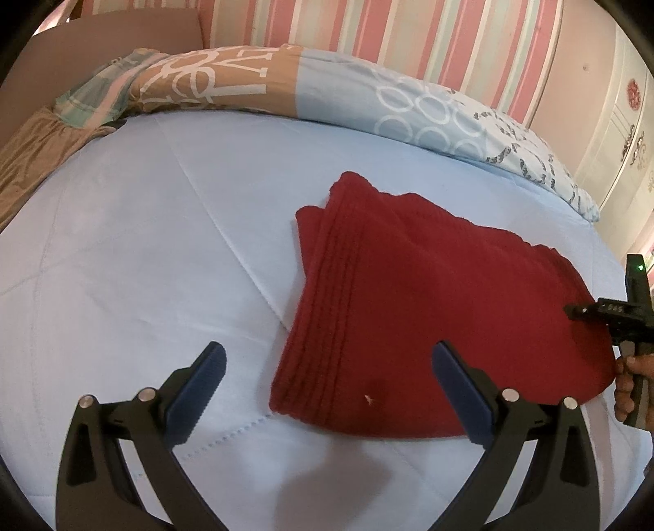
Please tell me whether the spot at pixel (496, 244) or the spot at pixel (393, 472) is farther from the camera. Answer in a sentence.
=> From the camera's viewpoint, the farther of the spot at pixel (496, 244) and the spot at pixel (393, 472) is the spot at pixel (496, 244).
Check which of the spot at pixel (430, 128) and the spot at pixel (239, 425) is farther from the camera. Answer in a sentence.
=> Checking the spot at pixel (430, 128) against the spot at pixel (239, 425), the farther from the camera turns out to be the spot at pixel (430, 128).
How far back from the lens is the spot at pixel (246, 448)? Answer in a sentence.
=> Measured from the camera, the spot at pixel (246, 448) is 12.1 cm away.
